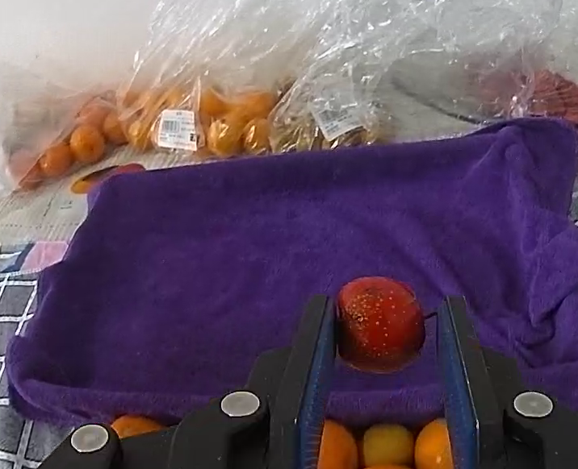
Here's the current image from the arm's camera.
Operator: Let me check the distance from pixel x=458, y=283 to pixel x=357, y=153.
Options: 9.1 inches | 2.9 inches | 15.9 inches | 5.2 inches
Robot: 5.2 inches
Operator: How far are pixel x=521, y=425 and pixel x=270, y=426 from each other?
Options: 0.2 inches | 1.6 inches | 0.4 inches | 0.8 inches
Robot: 1.6 inches
Operator: Need the farther of pixel x=458, y=283 and pixel x=521, y=425 from the camera.
Options: pixel x=521, y=425 | pixel x=458, y=283
Robot: pixel x=458, y=283
Operator: Let me know the depth of pixel x=357, y=153.
Options: 6.1 inches | 14.5 inches | 9.4 inches | 22.2 inches
Robot: 14.5 inches
Operator: I wonder if pixel x=270, y=426 is further away from the camera than pixel x=353, y=321.
Options: No | Yes
Robot: No
Operator: Please give distance of pixel x=353, y=321 from pixel x=273, y=142.
Options: 22.3 inches | 13.0 inches
Robot: 13.0 inches
